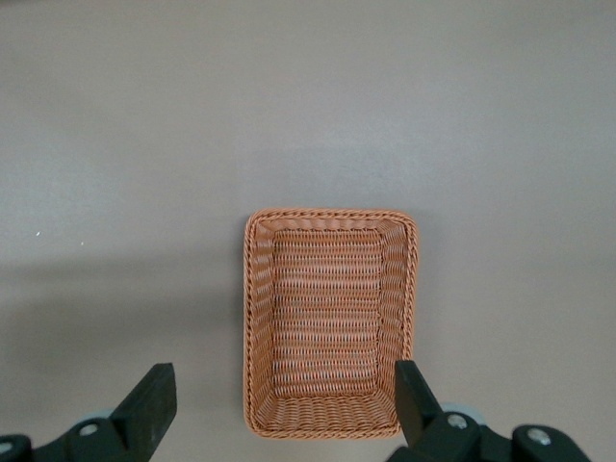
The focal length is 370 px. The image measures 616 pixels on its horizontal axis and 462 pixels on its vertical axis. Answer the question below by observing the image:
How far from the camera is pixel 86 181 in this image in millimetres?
560

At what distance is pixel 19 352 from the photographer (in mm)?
587

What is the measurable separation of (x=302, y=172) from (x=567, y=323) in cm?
48.8

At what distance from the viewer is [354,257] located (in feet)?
1.878

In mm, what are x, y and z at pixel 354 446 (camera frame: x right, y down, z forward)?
(72, 348, 602)

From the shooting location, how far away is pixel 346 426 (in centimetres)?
55.3

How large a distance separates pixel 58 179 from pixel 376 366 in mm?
570

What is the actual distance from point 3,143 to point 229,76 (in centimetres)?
35.4

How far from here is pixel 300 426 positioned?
0.555 metres

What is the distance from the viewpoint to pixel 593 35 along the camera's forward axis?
0.550 meters

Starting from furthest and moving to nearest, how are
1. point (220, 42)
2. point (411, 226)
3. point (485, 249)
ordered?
point (485, 249) > point (220, 42) > point (411, 226)

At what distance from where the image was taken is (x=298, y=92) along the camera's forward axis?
0.553m

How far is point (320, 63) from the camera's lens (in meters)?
0.549

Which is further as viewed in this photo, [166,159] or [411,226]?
[166,159]

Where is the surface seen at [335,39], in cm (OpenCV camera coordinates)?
(3.7, -28.4, 54.7)

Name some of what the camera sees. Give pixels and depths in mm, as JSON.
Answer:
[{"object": "basket", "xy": [327, 318], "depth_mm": 581}]

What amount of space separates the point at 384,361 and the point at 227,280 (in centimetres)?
27.5

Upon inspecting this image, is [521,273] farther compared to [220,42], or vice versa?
[521,273]
